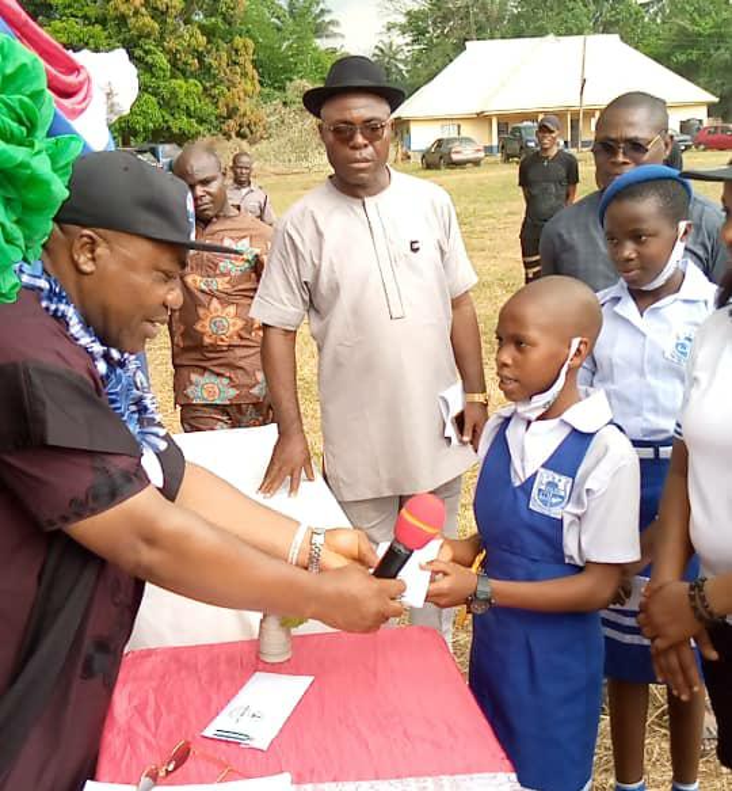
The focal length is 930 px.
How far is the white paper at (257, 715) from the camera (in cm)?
175.7
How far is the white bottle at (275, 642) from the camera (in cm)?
194.2
